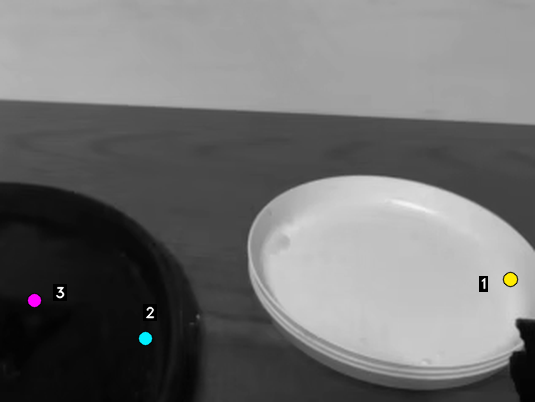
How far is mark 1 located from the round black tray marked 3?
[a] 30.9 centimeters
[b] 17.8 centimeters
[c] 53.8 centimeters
[a] 30.9 centimeters
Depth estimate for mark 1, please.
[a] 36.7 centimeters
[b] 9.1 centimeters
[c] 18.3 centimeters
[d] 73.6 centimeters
[a] 36.7 centimeters
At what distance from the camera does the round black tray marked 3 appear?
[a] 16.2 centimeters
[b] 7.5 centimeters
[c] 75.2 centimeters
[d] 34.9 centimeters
[d] 34.9 centimeters
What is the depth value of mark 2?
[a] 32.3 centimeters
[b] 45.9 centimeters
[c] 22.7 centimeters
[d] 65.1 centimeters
[a] 32.3 centimeters
